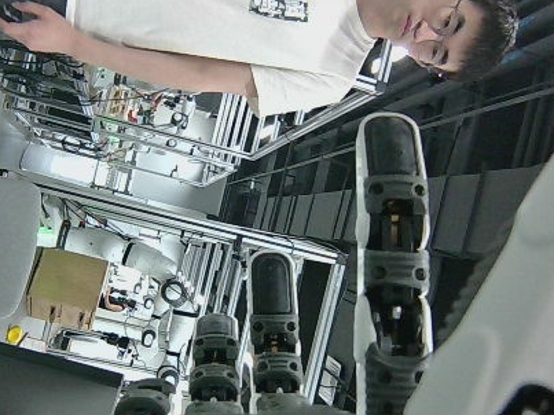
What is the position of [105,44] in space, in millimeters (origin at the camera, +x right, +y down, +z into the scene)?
(-344, -325, 1278)

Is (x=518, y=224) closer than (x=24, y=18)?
Yes

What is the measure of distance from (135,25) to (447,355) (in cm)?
128.0

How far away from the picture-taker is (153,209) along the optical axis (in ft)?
6.76

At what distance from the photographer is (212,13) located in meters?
1.29

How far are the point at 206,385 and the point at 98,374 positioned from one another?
0.888ft

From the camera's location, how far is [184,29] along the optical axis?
1.29 metres

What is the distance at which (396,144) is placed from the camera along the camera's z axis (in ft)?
0.59

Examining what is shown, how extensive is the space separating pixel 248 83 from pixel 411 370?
4.093ft

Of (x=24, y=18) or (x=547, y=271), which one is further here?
(x=24, y=18)

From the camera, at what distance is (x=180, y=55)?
1.32 m

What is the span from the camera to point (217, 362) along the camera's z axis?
215mm

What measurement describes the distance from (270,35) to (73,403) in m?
1.00

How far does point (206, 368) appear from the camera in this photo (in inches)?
8.20

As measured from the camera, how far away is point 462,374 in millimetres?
85

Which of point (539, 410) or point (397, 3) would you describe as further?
point (397, 3)

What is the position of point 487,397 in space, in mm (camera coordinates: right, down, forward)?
(27, 24, 82)

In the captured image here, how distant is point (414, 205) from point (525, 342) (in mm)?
97

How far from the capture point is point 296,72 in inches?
54.23

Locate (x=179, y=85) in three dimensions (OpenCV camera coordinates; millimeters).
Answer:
(-207, -257, 1359)

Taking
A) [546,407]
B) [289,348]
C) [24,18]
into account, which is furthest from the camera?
[24,18]

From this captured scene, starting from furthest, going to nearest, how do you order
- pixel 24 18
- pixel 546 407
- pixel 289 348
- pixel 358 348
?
pixel 24 18 > pixel 289 348 > pixel 358 348 > pixel 546 407

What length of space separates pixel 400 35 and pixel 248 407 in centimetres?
123.7
